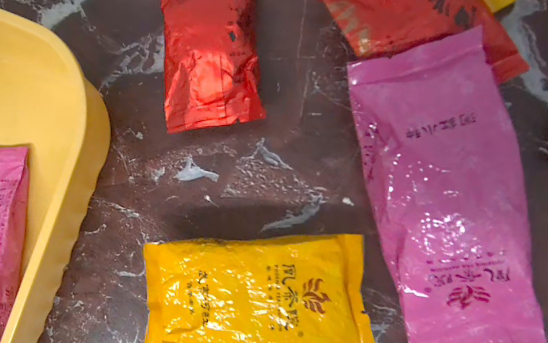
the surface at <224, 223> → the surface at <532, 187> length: 14.7cm.
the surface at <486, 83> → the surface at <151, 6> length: 18.0cm.
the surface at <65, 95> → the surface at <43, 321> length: 13.7cm.
